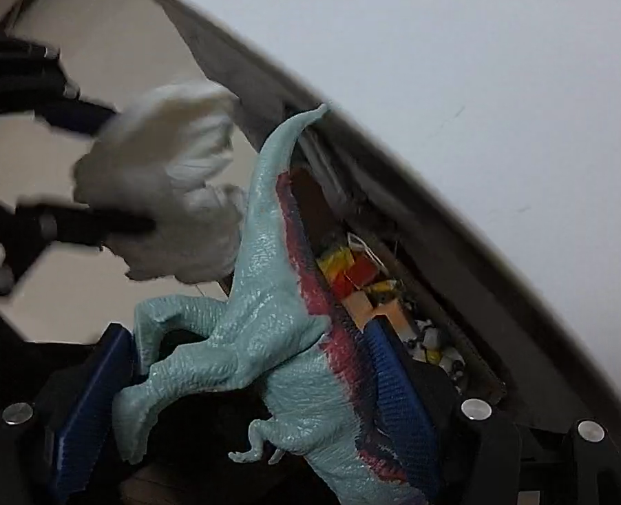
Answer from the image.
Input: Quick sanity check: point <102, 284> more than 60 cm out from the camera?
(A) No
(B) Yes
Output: B
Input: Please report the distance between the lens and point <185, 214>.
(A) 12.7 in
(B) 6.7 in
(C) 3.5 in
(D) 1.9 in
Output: B
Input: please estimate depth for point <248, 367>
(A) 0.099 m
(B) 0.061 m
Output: A
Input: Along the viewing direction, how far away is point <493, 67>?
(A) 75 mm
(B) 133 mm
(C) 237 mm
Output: B
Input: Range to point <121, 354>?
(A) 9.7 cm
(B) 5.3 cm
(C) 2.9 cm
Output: A
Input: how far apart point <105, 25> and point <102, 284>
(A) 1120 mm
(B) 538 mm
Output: A
